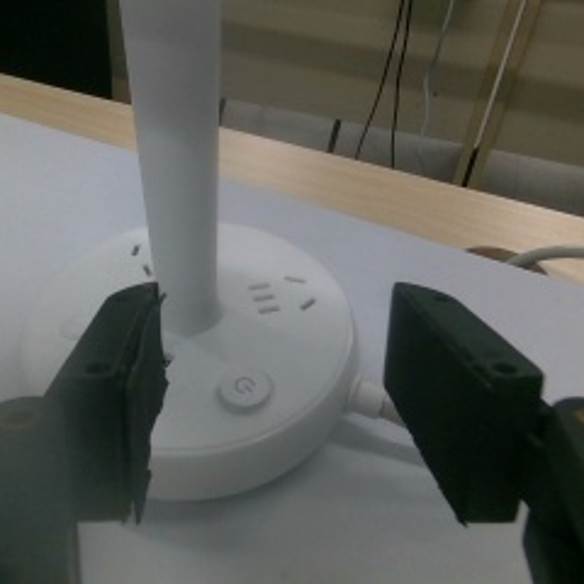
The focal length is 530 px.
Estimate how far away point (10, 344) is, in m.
0.212
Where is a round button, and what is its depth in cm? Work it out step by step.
Pixel: (244, 385)
Opposite edges: (217, 391), (271, 391)
Size in the image = 271 - 217 = 54 px
Physical size ≈ 1.6 cm
Depth = focal length · physical size / size in the image = 530 · 1.6 / 54 = 15.7 cm
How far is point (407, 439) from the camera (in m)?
0.178
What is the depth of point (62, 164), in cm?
32.5
